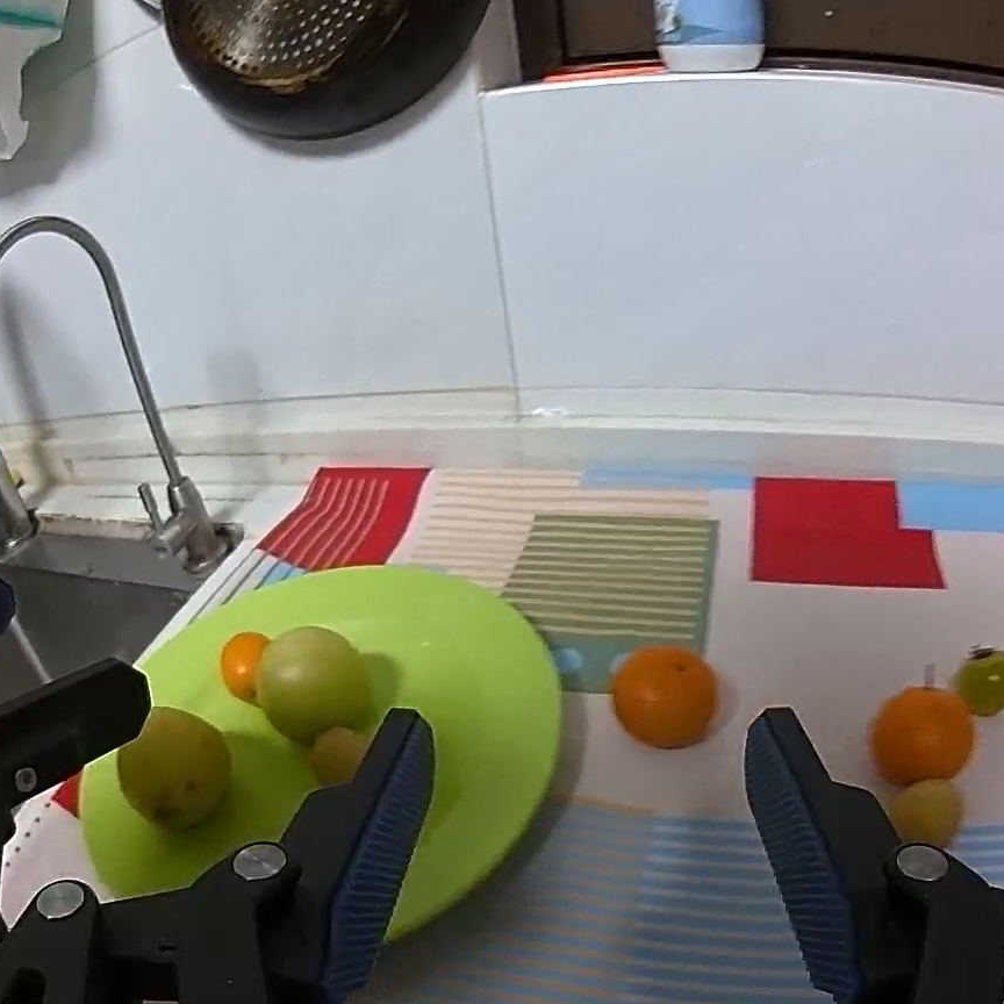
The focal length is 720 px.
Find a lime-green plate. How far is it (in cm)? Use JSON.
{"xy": [487, 741], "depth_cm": 26.8}
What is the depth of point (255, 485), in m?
0.50
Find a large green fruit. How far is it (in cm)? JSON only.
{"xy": [310, 682], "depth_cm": 26.8}
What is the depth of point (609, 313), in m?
0.40
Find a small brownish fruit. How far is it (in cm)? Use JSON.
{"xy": [336, 751], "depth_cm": 25.2}
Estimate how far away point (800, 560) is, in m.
0.37
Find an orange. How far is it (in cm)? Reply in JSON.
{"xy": [666, 695], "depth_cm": 26.1}
